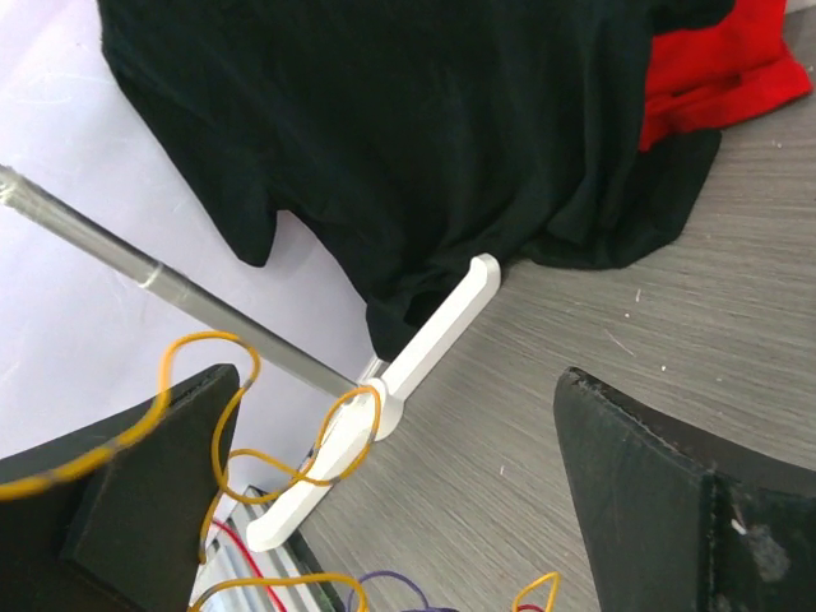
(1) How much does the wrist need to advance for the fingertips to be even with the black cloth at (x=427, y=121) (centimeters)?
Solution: 34.7 centimeters.
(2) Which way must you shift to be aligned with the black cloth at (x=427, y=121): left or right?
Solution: Right.
